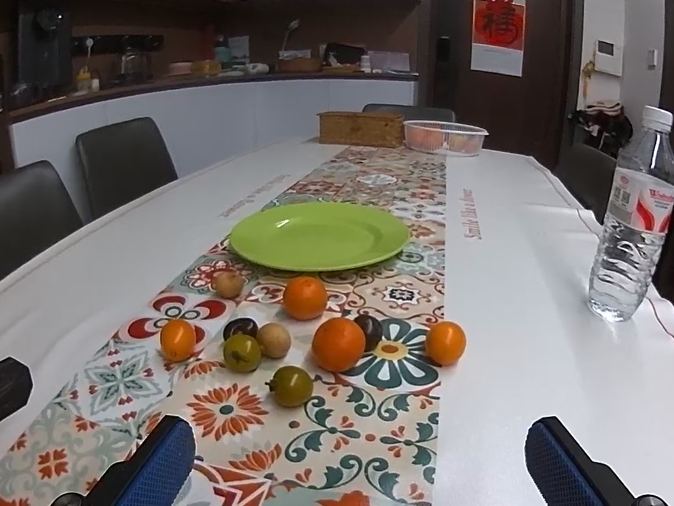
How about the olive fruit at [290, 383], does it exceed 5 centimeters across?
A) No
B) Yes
A
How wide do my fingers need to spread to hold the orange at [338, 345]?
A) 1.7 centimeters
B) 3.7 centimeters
B
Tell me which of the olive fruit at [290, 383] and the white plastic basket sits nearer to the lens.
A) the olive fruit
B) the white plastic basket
A
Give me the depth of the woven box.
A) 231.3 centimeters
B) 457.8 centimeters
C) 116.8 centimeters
C
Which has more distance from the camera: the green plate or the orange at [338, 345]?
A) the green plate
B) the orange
A
